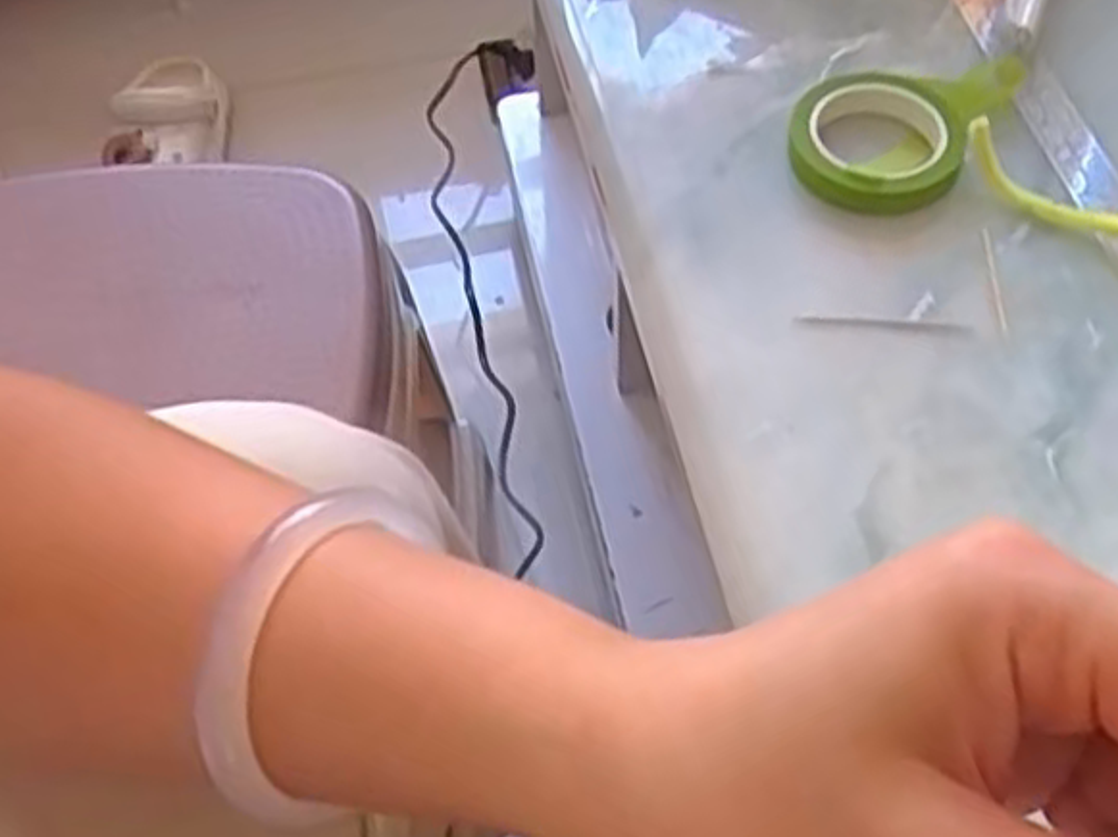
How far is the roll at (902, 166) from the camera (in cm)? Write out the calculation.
Endpoints: (789, 118), (1018, 89)
Real size ~ 8.6 cm
Apparent size = sqrt((1018 - 789)**2 + (118 - 89)**2) = 231 px
Focal length ~ 1230 px
Distance = focal length * real size / apparent size = 1230 * 8.6 / 231 = 45.8 cm
